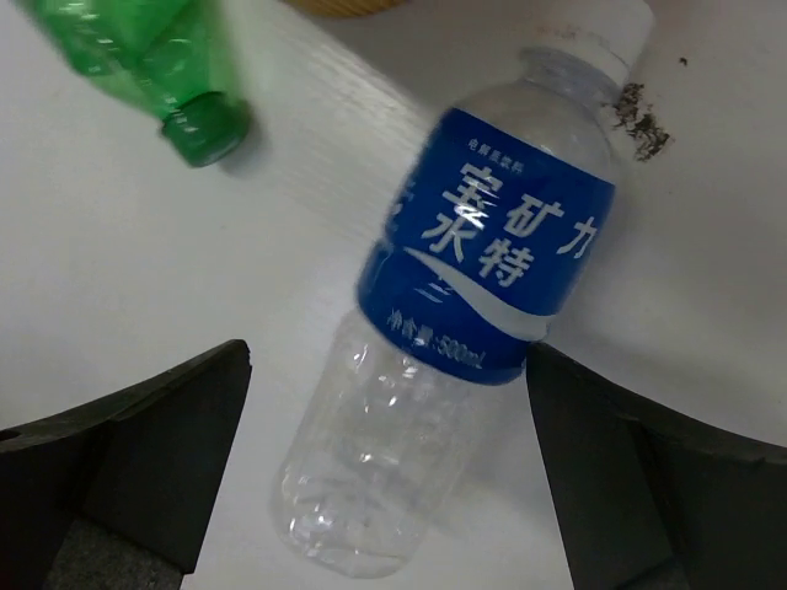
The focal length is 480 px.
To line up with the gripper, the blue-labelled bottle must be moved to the left in this image.
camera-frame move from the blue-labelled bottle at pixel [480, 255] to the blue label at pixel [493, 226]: 0.1 inches to the right, 0.3 inches up and 0.1 inches back
